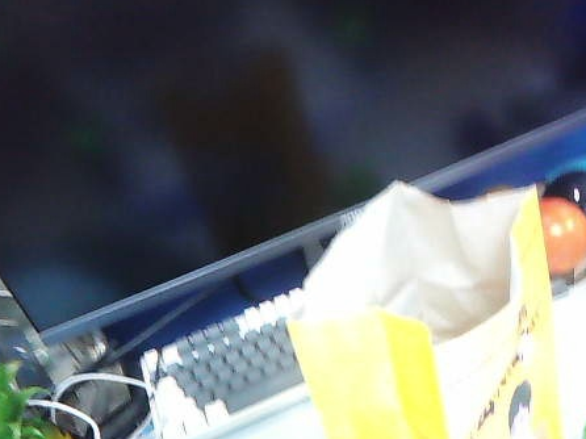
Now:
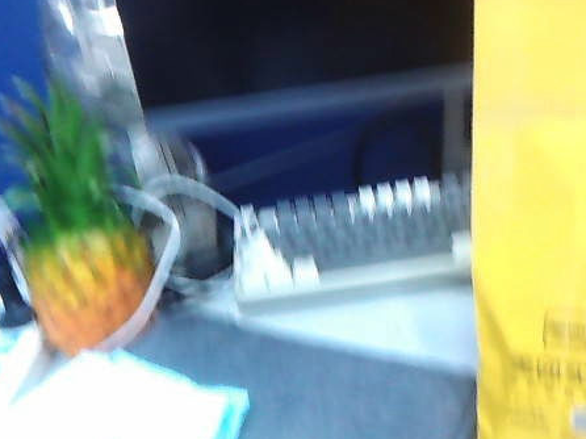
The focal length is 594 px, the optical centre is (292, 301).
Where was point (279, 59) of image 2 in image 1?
[150, 266]
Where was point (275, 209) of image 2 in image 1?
[176, 349]
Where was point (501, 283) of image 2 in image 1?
out of view
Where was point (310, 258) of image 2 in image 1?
[219, 401]
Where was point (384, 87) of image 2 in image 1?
[245, 262]
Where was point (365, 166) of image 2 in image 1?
[245, 282]
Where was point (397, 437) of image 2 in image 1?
out of view
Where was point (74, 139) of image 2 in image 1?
out of view
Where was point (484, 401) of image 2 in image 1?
out of view
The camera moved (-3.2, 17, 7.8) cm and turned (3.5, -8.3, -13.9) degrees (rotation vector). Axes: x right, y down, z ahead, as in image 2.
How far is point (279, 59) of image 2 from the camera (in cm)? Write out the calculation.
In image 1: (150, 266)
Lens distortion: small
Without the rotation = (150, 266) rotated by (-3.5, 8.3, 13.9) degrees = (246, 280)
Parallax in y = 280 − 59 = 221 px
Pixels from centre = 280 − 301 = -21 px
Depth = (focal length × move down − pixels from centre × move ahead) / parallax = (594 × 17 − (-21) × 7.8) / 221 = (10098 − (-163.8)) / 221 = 10261.8 / 221 = 46.4 cm
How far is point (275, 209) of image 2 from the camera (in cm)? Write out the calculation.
In image 1: (176, 349)
Lens distortion: small
Without the rotation = (176, 349) rotated by (-3.5, 8.3, 13.9) degrees = (250, 366)
Parallax in y = 366 − 209 = 157 px
Pixels from centre = 366 − 301 = 65 px
Depth = (focal length × move down − pixels from centre × move ahead) / parallax = (594 × 17 − 65 × 7.8) / 157 = (10098 − 507) / 157 = 9591 / 157 = 61.1 cm
